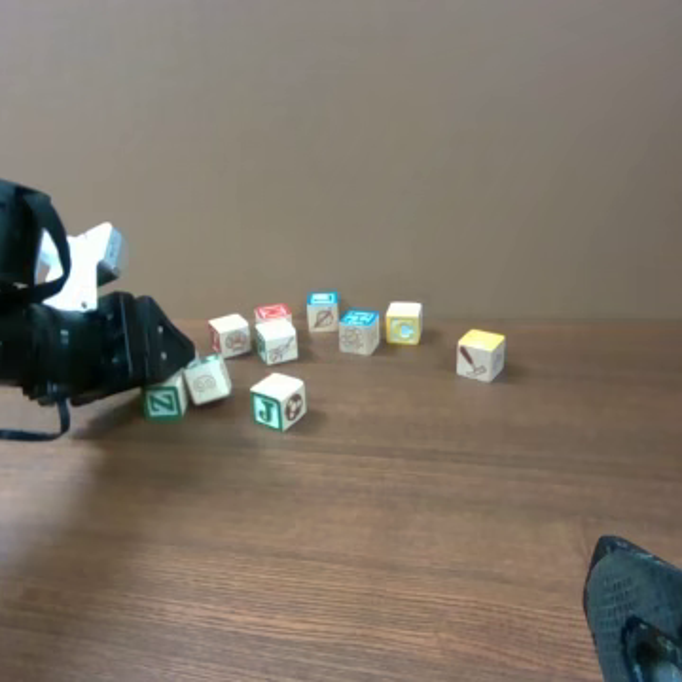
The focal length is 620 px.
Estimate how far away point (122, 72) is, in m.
0.578
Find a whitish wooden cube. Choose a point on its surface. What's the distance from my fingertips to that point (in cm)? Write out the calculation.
Where the fingertips would meet: pixel (288, 564), depth ≈ 9.5 cm
Whitish wooden cube: pixel (277, 394), depth ≈ 45.7 cm
Ahead = object depth - fingertip depth = 45.7 - 9.5 = 36.2 cm
Right of the fingertips ≈ -0.9 cm
Down from the fingertips ≈ 0.7 cm
Distance = √(ahead² + right² + down²) = √(36.2² + (-0.9)² + 0.7²) = 36.2 cm
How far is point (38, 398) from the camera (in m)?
0.433
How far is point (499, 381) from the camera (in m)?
0.501
